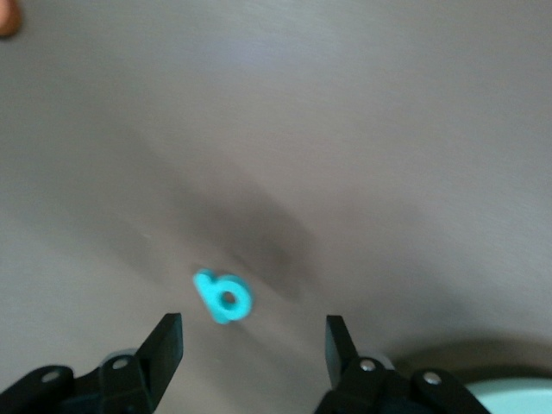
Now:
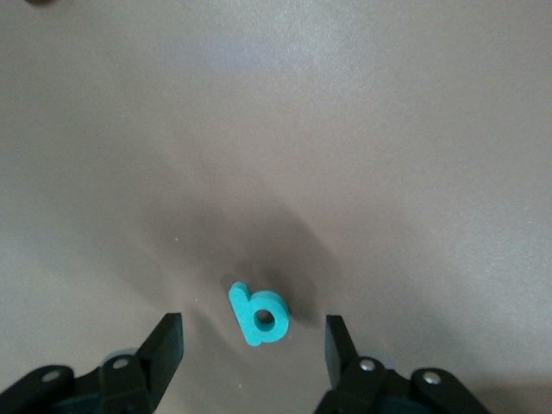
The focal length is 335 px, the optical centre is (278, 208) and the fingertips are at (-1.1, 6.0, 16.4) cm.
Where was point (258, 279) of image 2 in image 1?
[225, 264]
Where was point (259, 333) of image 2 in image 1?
[224, 312]
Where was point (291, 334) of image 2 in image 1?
[257, 311]
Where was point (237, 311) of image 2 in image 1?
[202, 294]
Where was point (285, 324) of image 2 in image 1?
[249, 303]
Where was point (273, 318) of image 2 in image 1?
[237, 298]
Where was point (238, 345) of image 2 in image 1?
[205, 323]
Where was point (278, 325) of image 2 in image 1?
[242, 304]
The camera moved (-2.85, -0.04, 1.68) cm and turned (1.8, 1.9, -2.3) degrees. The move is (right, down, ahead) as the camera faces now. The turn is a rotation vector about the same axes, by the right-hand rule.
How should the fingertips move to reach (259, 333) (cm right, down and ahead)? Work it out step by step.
Match in image 1: (224, 312)
Lens distortion: small
Without the rotation = (224, 312) rotated by (-1.8, -1.9, 2.3) degrees = (207, 322)
Shift in x = 207 - 259 = -52 px
Pixels from centre = 207 - 278 = -71 px
Depth = (focal length × move right - pixels from centre × move ahead) / shift = (335 × (-2.85) - (-71) × 1.68) / (-52) = (-954.75 - (-119.28)) / (-52) = -835.47 / (-52) = 16.1 cm
Right of the camera = (x - centre x) × depth / focal length = (259 - 278) × 16.1 / 335 = -0.9 cm
Down from the camera = (y - centre y) × depth / focal length = (333 - 208) × 16.1 / 335 = 6.0 cm
Offset = (right, down, depth) - fingertips = (-0.9, 6.0, 16.1) - (-1.1, 6.0, 16.4) = (0.2, 0.0, -0.3) cm
Between the fingers? yes
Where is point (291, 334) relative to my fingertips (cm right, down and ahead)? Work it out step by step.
Match in image 1: (257, 311)
Lens distortion: small
Without the rotation = (257, 311) rotated by (-1.8, -1.9, 2.3) degrees = (241, 322)
Shift in x = 241 - 291 = -50 px
Pixels from centre = 241 - 278 = -37 px
Depth = (focal length × move right - pixels from centre × move ahead) / shift = (335 × (-2.85) - (-37) × 1.68) / (-50) = (-954.75 - (-62.16)) / (-50) = -892.59 / (-50) = 17.9 cm
Right of the camera = (x - centre x) × depth / focal length = (291 - 278) × 17.9 / 335 = 0.7 cm
Down from the camera = (y - centre y) × depth / focal length = (334 - 208) × 17.9 / 335 = 6.7 cm
Offset = (right, down, depth) - fingertips = (0.7, 6.7, 17.9) - (-1.1, 6.0, 16.4) = (1.8, 0.7, 1.5) cm
Between the fingers? maybe
